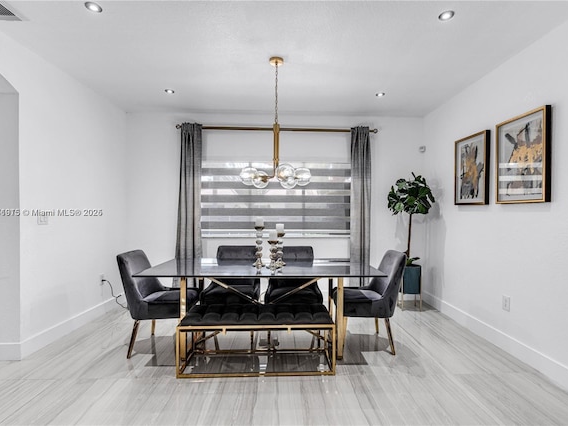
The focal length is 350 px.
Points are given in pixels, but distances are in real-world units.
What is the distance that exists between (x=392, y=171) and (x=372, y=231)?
924 millimetres

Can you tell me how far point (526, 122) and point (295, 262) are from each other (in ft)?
7.60

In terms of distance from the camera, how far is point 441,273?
14.4 ft

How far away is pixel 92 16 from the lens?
252 centimetres

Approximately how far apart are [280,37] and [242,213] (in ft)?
8.94

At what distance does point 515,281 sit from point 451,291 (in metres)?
1.17

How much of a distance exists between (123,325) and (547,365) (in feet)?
13.1

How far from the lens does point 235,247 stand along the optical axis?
379 centimetres

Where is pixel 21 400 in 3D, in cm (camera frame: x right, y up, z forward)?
(-173, -124, 235)

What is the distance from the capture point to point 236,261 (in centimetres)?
344

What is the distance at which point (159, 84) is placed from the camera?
12.6 ft

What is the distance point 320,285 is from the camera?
504cm

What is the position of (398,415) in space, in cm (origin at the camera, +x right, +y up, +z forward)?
(70, -124, 211)

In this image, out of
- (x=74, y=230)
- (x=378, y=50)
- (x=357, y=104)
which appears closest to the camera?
(x=378, y=50)

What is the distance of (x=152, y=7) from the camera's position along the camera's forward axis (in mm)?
2393

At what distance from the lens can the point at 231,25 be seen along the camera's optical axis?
2605mm

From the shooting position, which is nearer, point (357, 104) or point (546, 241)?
point (546, 241)

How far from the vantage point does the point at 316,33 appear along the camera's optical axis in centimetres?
268

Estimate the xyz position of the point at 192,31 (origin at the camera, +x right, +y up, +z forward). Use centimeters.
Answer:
(-70, 140, 270)

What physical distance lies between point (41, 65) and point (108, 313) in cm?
279

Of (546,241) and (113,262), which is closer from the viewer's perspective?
(546,241)

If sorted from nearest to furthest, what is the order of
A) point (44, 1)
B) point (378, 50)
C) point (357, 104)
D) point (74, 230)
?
point (44, 1) < point (378, 50) < point (74, 230) < point (357, 104)
